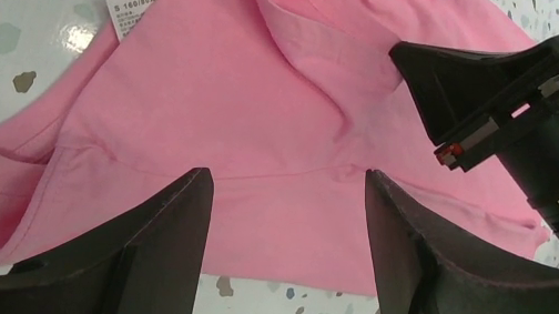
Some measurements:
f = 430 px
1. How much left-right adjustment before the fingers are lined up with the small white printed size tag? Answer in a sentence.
To line the gripper up with the small white printed size tag, it needs to move 9.2 cm left.
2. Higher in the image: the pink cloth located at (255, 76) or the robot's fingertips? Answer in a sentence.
In the image, the pink cloth located at (255, 76) appears higher than the robot's fingertips.
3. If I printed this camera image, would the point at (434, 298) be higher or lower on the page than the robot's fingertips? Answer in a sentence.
In the camera image, the point at (434, 298) appears lower than the robot's fingertips.
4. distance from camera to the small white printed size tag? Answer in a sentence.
From the lens, the small white printed size tag is about 23.8 cm away.
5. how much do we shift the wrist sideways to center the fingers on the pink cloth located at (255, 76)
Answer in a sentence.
The lateral offset of the pink cloth from the gripper fingertips is 3.0 cm left.
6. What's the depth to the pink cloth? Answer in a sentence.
The camera is separated from the pink cloth by 30.5 cm.
